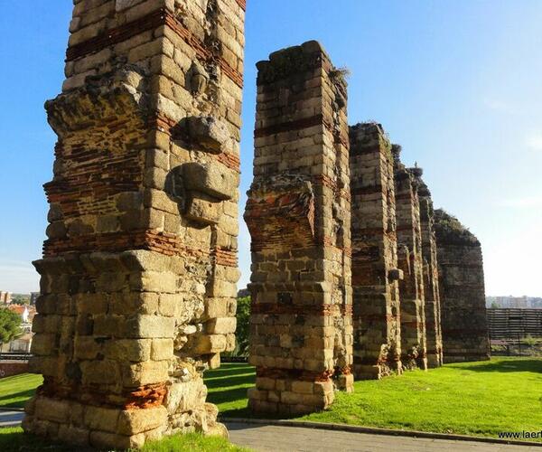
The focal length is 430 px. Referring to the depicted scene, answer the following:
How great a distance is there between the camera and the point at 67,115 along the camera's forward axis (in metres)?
5.36

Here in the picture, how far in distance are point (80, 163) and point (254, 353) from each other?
19.2ft

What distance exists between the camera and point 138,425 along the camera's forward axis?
168 inches

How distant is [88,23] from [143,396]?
16.0ft

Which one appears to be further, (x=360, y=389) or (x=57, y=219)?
(x=360, y=389)

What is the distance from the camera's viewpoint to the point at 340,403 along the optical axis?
905 cm

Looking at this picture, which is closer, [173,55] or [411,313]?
[173,55]

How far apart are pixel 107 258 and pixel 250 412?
237 inches

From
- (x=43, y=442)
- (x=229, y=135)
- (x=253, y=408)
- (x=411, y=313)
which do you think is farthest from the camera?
(x=411, y=313)

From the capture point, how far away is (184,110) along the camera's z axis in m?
5.46

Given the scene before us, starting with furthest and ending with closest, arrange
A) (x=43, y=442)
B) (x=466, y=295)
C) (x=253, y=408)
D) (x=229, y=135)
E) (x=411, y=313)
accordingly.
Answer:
(x=466, y=295) > (x=411, y=313) > (x=253, y=408) > (x=229, y=135) > (x=43, y=442)

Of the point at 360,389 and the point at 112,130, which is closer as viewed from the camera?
the point at 112,130

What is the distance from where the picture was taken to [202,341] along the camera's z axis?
5535 mm

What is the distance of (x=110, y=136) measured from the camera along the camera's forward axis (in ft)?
17.0

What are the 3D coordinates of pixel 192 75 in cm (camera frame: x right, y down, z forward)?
(-102, -196, 561)

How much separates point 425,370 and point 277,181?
11.4 metres

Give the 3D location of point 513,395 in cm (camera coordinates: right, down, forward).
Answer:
(596, 416, 1057)

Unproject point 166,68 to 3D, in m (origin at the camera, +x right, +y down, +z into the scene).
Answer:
(-1.25, -1.89, 5.17)

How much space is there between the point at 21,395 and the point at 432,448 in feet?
51.7

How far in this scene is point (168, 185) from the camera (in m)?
5.02

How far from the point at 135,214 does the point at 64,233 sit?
1.25 metres

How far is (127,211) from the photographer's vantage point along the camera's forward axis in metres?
4.82

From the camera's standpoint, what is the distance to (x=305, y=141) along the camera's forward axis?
33.1ft
